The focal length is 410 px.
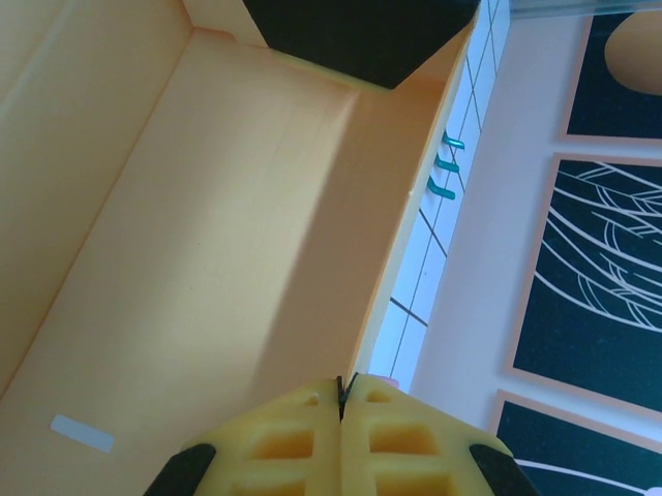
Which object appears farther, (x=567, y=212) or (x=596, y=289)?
(x=567, y=212)

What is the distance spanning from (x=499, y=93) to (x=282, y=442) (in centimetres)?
70.5

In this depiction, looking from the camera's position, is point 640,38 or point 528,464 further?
point 640,38

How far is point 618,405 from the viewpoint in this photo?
472 mm

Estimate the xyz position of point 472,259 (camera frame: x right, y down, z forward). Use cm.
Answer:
(20.4, 1.1, 58.9)

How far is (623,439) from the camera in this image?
0.461m

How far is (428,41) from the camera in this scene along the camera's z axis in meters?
0.088

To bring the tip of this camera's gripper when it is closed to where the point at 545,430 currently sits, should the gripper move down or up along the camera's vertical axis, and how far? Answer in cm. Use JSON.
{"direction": "down", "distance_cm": 18.3}

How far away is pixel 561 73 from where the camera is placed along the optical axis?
627 millimetres

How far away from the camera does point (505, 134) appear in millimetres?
629

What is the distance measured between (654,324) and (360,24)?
1.846ft

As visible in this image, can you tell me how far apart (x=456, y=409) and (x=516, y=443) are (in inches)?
3.10

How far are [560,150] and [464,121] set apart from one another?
0.595ft

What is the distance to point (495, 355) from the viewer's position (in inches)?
21.21

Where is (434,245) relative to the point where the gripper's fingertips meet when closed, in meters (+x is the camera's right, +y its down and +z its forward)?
(0.128, -0.043, 0.415)

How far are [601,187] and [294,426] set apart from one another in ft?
2.047

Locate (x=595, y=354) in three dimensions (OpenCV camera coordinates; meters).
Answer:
(0.325, 0.126, 0.496)

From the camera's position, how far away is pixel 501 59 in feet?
2.082

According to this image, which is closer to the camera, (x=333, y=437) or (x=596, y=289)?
(x=333, y=437)

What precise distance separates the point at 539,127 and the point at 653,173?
160 millimetres

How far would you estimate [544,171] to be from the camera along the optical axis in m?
0.590

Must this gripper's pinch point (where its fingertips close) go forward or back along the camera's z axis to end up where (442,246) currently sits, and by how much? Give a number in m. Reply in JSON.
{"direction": "forward", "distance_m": 0.447}

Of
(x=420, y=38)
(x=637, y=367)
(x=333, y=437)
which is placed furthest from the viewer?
(x=637, y=367)

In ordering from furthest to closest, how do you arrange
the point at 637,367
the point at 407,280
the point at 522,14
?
the point at 522,14 → the point at 637,367 → the point at 407,280

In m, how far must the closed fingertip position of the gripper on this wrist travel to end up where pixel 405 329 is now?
0.391

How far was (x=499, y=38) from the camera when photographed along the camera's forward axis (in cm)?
59.9

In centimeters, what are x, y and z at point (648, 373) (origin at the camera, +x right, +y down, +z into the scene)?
(36.9, 14.1, 47.0)
